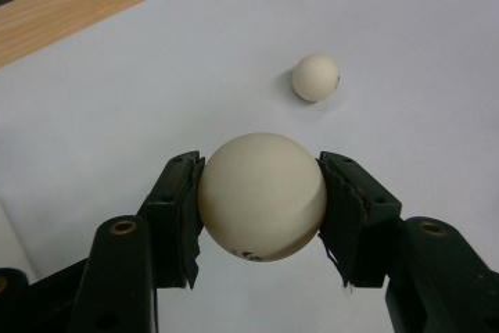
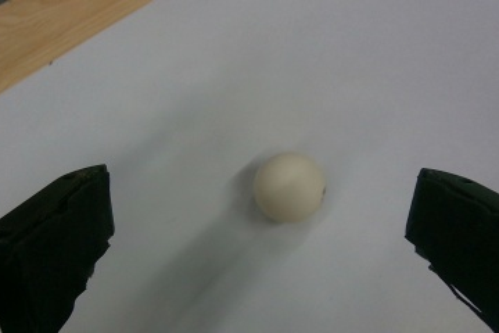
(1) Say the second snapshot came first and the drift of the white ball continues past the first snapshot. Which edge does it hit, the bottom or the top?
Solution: the top
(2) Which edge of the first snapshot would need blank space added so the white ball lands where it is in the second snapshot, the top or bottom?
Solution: top
